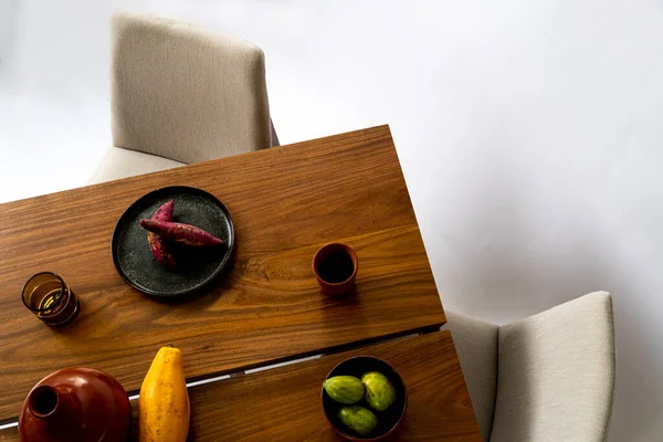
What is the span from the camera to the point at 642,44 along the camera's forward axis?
2.20 meters

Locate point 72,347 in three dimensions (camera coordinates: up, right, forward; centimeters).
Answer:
(-23, -47, 106)

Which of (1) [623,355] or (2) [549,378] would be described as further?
(1) [623,355]

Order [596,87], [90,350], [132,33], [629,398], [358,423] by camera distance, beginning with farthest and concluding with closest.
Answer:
1. [596,87]
2. [629,398]
3. [132,33]
4. [90,350]
5. [358,423]

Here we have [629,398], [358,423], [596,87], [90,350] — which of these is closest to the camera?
[358,423]

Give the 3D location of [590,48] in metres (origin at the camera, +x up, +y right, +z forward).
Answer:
(0.66, 0.98, 2.22)

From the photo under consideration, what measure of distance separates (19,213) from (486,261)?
133 centimetres

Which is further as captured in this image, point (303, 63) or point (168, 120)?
point (303, 63)

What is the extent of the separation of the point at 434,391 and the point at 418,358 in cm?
6

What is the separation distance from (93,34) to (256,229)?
181 cm

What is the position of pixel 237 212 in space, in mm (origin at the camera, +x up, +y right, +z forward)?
(17, -189, 1174)

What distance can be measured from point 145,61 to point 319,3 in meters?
1.26

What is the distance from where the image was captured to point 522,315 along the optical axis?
1811mm

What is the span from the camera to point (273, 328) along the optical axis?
1057 mm

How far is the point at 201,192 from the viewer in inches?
46.6

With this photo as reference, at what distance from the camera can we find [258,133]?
1.40 meters

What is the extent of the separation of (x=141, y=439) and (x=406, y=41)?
186cm

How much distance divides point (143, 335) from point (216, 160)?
386 millimetres

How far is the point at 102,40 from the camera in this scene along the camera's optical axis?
2.49 m

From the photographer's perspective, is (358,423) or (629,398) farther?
(629,398)

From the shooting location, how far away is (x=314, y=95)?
2.26 metres

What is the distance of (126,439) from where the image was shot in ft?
3.07

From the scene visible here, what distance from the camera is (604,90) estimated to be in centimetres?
213
